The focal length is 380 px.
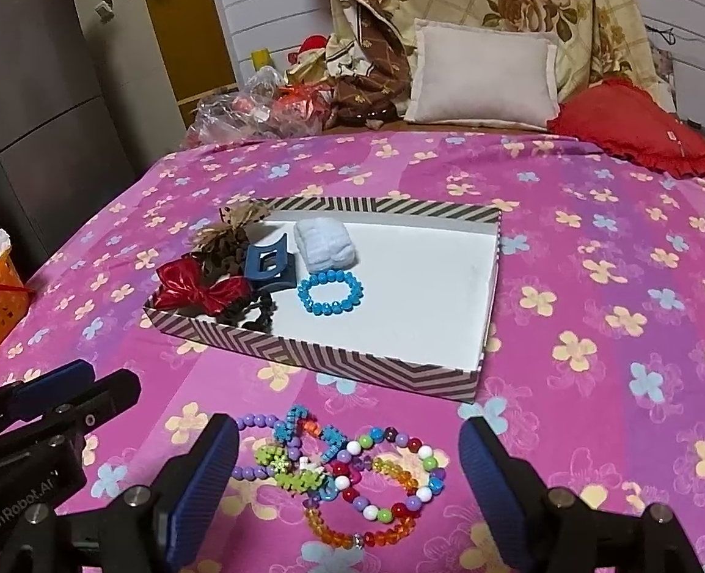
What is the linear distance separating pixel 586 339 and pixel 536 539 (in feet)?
0.87

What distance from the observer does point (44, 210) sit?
101.2 cm

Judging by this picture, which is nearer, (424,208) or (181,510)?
(181,510)

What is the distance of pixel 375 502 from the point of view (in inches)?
8.03

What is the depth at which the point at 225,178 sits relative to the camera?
725 mm

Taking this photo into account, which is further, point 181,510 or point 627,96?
point 627,96

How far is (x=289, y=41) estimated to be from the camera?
3.640 feet

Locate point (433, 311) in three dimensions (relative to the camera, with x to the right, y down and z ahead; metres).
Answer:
(0.072, 0.022, 0.326)

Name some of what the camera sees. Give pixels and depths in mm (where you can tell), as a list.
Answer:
- blue bead bracelet (330, 292)
- striped tray (363, 372): 267 mm
- grey fridge (33, 106)
- purple bead bracelet (247, 469)
- red cushion (638, 131): 544 mm

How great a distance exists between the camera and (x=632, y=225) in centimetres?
38.6

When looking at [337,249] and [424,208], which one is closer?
[337,249]

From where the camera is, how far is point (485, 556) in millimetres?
163

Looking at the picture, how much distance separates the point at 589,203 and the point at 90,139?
163.0cm

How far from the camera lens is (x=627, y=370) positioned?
237 millimetres

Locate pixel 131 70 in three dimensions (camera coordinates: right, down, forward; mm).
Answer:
(-1029, -1063, 1334)

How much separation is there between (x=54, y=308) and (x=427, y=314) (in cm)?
58.0

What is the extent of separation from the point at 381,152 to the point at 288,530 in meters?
0.62

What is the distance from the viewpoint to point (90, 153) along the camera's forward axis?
46.09 inches
